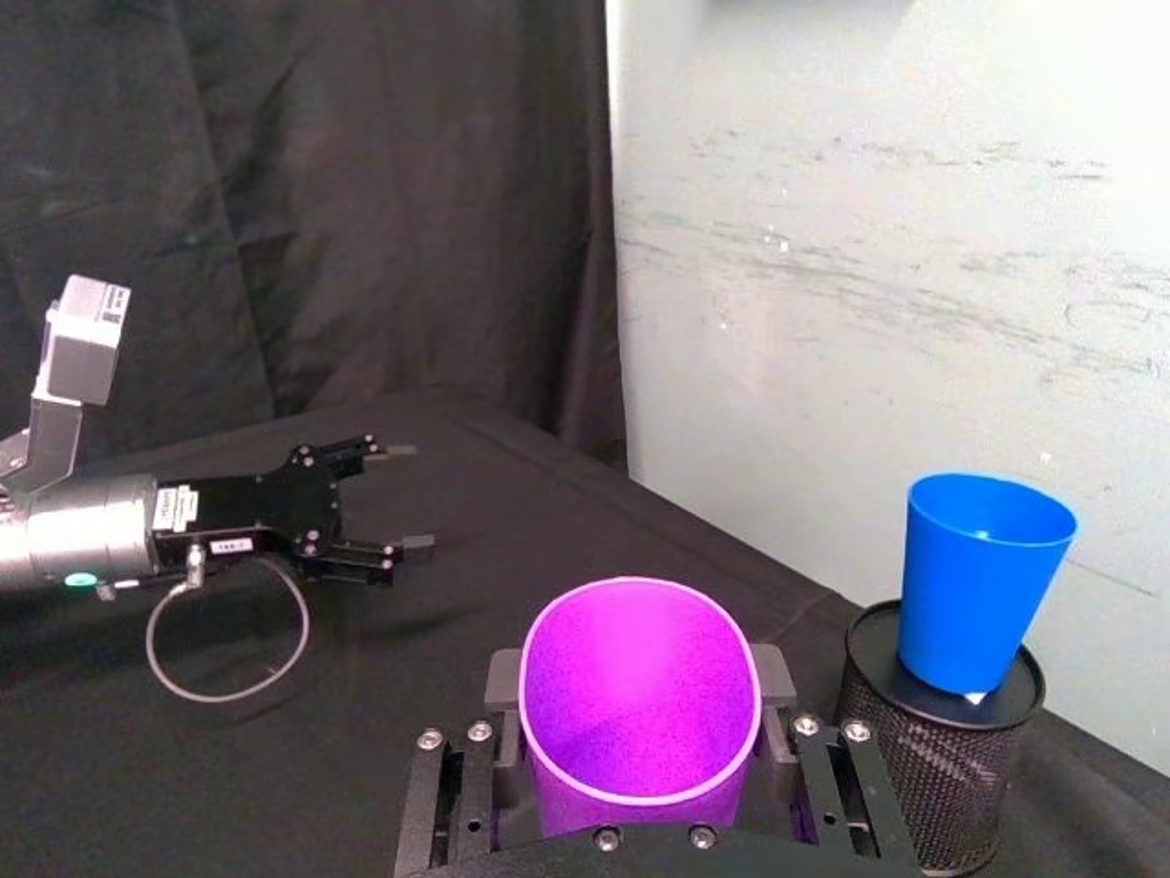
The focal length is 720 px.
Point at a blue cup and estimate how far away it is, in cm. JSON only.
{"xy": [993, 553], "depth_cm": 27.3}
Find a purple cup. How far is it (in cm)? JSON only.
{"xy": [640, 685], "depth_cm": 17.3}
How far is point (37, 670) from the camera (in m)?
0.46
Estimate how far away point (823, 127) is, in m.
0.74
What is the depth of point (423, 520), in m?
0.63
